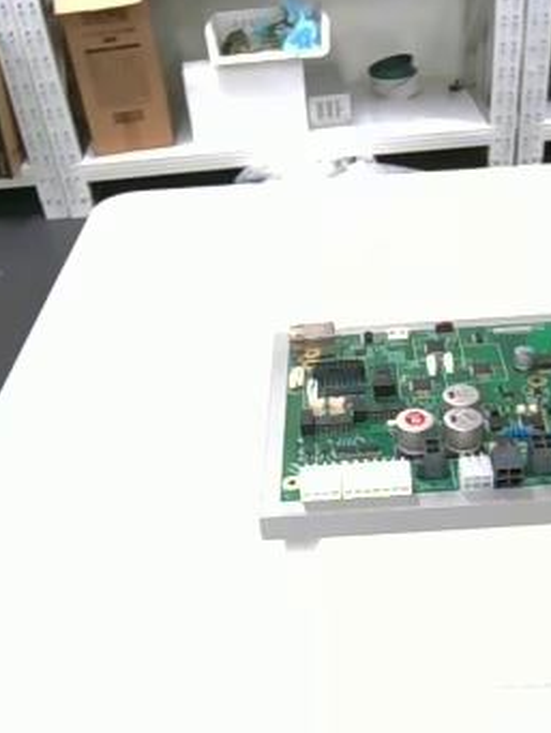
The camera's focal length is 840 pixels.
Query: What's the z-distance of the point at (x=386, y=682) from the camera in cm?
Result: 47.0 centimetres
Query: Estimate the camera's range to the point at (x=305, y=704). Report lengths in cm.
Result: 46.4 centimetres
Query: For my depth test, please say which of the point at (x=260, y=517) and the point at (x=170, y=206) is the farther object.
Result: the point at (x=170, y=206)
